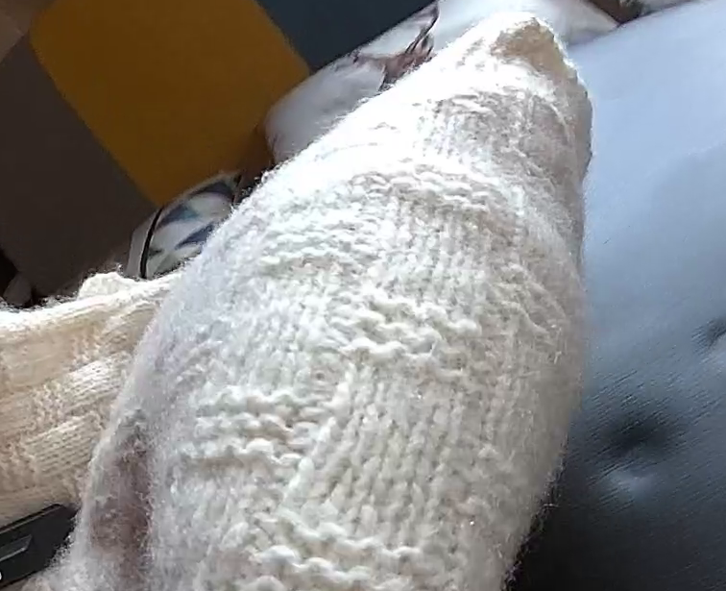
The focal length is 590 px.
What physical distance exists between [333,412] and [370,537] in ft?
0.053

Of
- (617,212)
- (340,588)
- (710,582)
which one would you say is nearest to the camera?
(340,588)

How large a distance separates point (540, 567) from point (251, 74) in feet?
2.998

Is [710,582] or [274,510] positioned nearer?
[274,510]

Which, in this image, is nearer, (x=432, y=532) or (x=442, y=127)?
(x=432, y=532)

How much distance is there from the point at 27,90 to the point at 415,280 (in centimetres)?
114.6

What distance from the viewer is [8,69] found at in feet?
3.103

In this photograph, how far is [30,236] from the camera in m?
1.107

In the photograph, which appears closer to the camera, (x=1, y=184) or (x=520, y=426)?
(x=520, y=426)

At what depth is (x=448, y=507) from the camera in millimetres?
72

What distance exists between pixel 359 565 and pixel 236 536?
0.050 ft

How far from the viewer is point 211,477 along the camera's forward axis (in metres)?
0.073

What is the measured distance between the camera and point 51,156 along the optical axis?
3.318 ft

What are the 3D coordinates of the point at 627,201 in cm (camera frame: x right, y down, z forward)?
(10.4, -4.0, 21.9)

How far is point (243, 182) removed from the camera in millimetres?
1003

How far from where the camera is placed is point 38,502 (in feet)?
0.486

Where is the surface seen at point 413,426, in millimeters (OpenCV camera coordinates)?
(6, 16, 75)

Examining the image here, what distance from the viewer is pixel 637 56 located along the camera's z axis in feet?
0.947

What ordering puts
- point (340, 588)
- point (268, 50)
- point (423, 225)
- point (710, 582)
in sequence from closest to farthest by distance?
point (340, 588)
point (423, 225)
point (710, 582)
point (268, 50)

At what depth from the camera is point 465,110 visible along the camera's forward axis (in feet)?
0.356

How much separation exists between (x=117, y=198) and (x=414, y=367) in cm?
108.2

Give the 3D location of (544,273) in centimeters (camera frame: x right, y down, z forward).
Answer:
(2.8, -0.4, 9.2)

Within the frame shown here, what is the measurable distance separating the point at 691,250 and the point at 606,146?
0.083 metres
